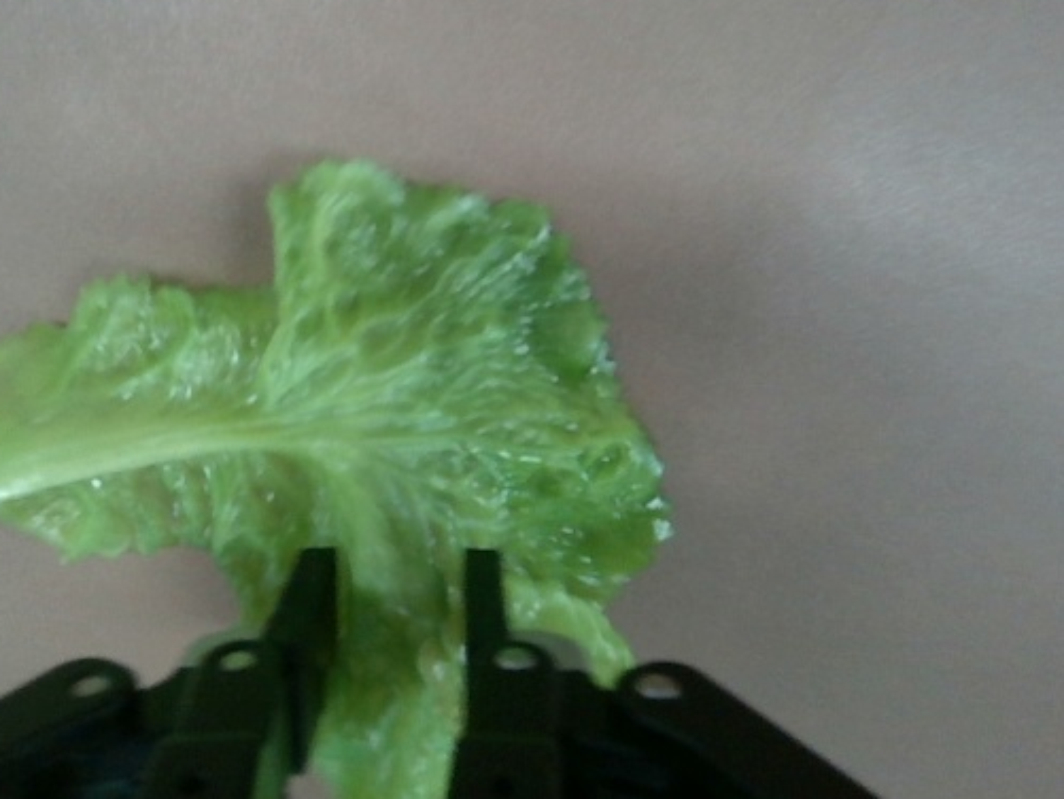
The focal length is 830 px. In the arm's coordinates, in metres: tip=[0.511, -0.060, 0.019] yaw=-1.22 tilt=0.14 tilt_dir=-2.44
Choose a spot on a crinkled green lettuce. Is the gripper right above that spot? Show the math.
Crinkled green lettuce: at (404, 404)
Spot straight below the gripper: (399, 628)
Offset right in the picture ~ 0.003 m
Offset up in the picture ~ 0.048 m
Picture right, in the arm's axes = (cos(yaw), sin(yaw)) = (cos(-1.22), sin(-1.22)) = (0.344, -0.939)
Picture up, in the arm's axes = (-sin(yaw), cos(yaw)) = (0.939, 0.344)
Move = offset right * picture right + offset up * picture up = 0.003 * (0.344, -0.939) + 0.048 * (0.939, 0.344) = (0.046, 0.014) m
Goal = tip + move = (0.511, -0.060) + (0.046, 0.014) = (0.557, -0.046) m
Distance to move = sqrt(0.046**2 + 0.014**2) = 0.048 m
Lined up (within 0.02 m)? 0.048 >= 0.02, so no
